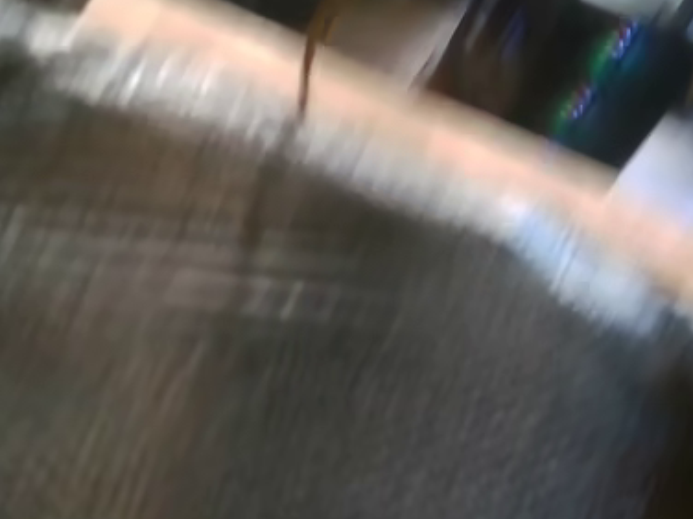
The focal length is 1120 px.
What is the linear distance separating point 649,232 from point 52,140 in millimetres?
470

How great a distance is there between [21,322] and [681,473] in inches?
13.13

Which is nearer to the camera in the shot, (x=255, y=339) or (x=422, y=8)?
(x=255, y=339)

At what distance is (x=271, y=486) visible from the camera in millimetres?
475

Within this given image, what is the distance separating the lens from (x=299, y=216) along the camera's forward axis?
0.597 meters

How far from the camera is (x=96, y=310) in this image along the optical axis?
1.681ft

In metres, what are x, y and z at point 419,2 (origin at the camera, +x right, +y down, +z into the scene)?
(0.162, -0.566, 2.517)

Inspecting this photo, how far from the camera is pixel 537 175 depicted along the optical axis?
2.781ft

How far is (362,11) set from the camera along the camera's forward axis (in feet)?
7.856

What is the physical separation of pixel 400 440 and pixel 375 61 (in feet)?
6.025

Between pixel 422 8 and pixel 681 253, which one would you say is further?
pixel 422 8

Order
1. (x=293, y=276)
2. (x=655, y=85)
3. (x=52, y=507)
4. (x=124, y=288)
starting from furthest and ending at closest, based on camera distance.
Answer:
1. (x=655, y=85)
2. (x=293, y=276)
3. (x=124, y=288)
4. (x=52, y=507)

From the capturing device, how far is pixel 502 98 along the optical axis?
6.580 feet

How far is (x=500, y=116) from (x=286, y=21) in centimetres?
43.3

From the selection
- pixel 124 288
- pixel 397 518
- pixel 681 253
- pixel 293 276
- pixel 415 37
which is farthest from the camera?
pixel 415 37

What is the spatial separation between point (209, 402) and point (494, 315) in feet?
0.574

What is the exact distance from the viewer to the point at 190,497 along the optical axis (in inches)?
18.01

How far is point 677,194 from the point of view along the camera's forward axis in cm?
244.2

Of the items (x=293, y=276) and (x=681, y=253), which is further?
(x=681, y=253)

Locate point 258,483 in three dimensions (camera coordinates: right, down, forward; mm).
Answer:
(-37, 94, 475)

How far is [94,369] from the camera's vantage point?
19.27 inches

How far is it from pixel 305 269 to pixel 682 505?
22.8 cm

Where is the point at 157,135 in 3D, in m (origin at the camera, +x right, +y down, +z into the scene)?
(-0.097, -0.064, 0.599)
